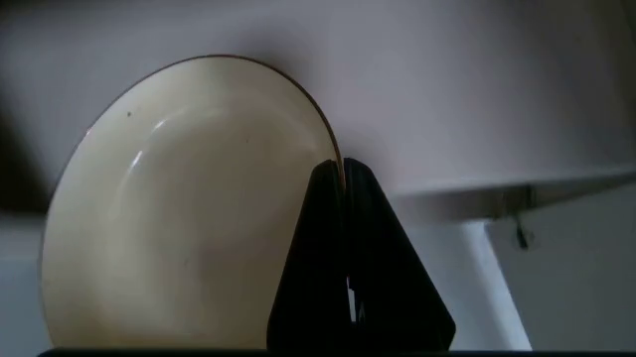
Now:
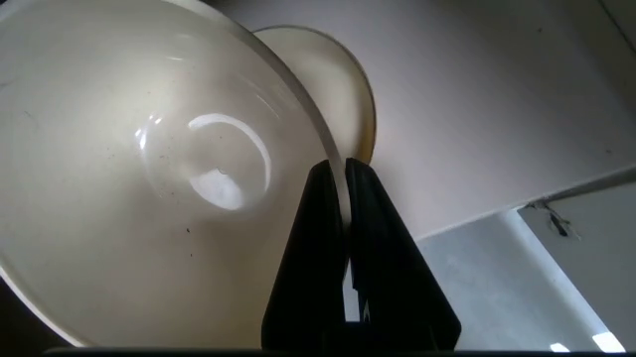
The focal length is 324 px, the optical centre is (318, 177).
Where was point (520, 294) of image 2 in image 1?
[462, 300]
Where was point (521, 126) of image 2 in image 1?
[540, 110]
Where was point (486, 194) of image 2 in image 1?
[494, 160]
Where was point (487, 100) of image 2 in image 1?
[516, 81]
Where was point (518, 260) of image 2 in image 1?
[469, 269]
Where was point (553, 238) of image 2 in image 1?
[511, 249]
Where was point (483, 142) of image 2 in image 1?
[503, 115]
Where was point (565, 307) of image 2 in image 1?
[497, 321]
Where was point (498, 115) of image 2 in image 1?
[522, 96]
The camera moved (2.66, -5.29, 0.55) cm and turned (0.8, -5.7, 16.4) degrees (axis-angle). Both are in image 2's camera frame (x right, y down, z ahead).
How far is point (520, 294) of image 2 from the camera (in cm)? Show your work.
In image 1: (462, 300)
Lens distortion: small
Without the rotation = (462, 300) rotated by (-0.8, 5.7, -16.4) degrees = (535, 259)
Parallax in y = 259 − 294 = -35 px
Pixels from centre = 259 − 177 = 82 px
Depth = (focal length × move down − pixels from centre × move ahead) / parallax = (324 × (-5.29) − 82 × 0.55) / (-35) = (-1713.96 − 45.1) / (-35) = -1759.06 / (-35) = 50.3 cm
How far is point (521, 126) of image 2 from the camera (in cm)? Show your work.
In image 1: (540, 110)
Lens distortion: small
Without the rotation = (540, 110) rotated by (-0.8, 5.7, -16.4) degrees = (559, 41)
Parallax in y = 41 − 126 = -85 px
Pixels from centre = 41 − 177 = -136 px
Depth = (focal length × move down − pixels from centre × move ahead) / parallax = (324 × (-5.29) − (-136) × 0.55) / (-85) = (-1713.96 − (-74.8)) / (-85) = -1639.16 / (-85) = 19.3 cm
